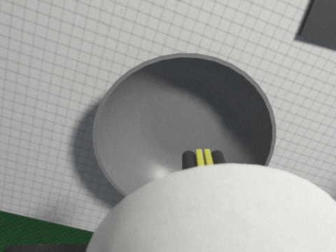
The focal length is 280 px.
Comparing the spot at pixel column 29, row 141 and the spot at pixel column 149, row 31, the smaller distance from the camera belongs to the spot at pixel column 149, row 31.
In camera coordinates, the bowl seen at column 180, row 118 has a depth of 255 mm.
From where the picture was taken, the spot at pixel column 207, row 48 is about 232 mm away.
Between the spot at pixel column 102, row 20 and the spot at pixel column 307, row 129, the greater distance from the camera belongs to the spot at pixel column 307, row 129.
The estimated depth of the spot at pixel column 270, row 28 from the camera is 223 mm.
The picture puts the spot at pixel column 17, row 96 at a depth of 253 mm.
